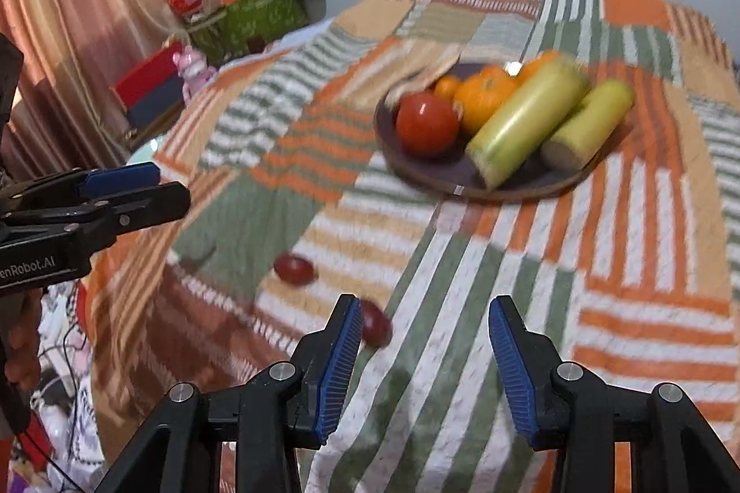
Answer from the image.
How wide is the red tomato at [425, 120] from the gripper's point of view?
A. 0.046 m B. 0.092 m
-> A.
What's the distance from my viewpoint to the dark purple plate at [450, 174]?
A. 0.121 m B. 0.536 m C. 0.254 m
-> C.
How do the small orange at [447, 85] and the plush toy at [193, 67] compare, which is closer to the camera?
A. the small orange B. the plush toy
-> A.
